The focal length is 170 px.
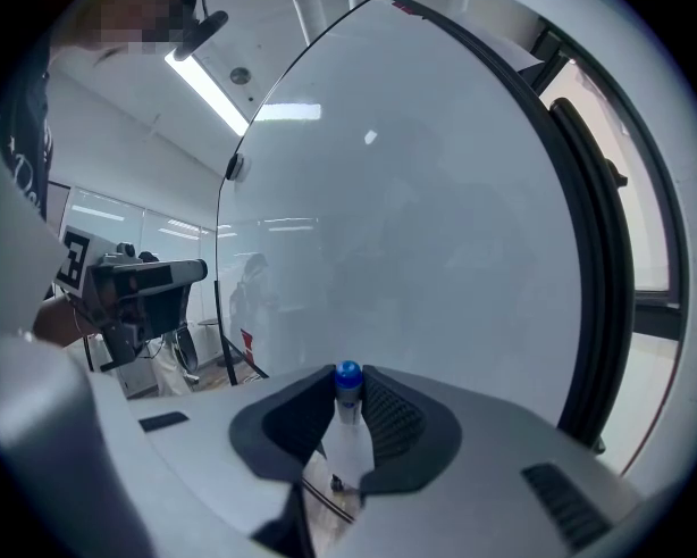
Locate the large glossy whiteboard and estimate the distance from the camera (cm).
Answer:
(437, 219), 12.1 cm

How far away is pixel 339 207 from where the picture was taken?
0.188 metres

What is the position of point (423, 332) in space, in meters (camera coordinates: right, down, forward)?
(0.062, 0.044, 0.130)

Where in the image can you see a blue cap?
[347, 374]

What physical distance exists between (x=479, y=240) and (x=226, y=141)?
3.617 m

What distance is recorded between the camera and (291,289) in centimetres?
26.4

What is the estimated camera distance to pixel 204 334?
2472mm

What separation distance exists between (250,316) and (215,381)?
2.830m

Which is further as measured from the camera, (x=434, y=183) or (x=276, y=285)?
(x=276, y=285)

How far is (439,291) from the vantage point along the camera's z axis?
122 millimetres

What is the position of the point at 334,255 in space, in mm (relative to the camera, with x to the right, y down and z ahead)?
(-17, -28, 197)

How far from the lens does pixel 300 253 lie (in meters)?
0.244

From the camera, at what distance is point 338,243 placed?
19.1 centimetres

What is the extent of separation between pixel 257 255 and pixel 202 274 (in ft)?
0.704

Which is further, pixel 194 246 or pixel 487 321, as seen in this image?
pixel 194 246

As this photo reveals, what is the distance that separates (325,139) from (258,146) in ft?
1.179

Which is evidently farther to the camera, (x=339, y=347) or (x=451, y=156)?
(x=339, y=347)

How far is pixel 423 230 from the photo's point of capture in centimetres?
12.8

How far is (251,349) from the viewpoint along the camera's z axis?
42.7 centimetres
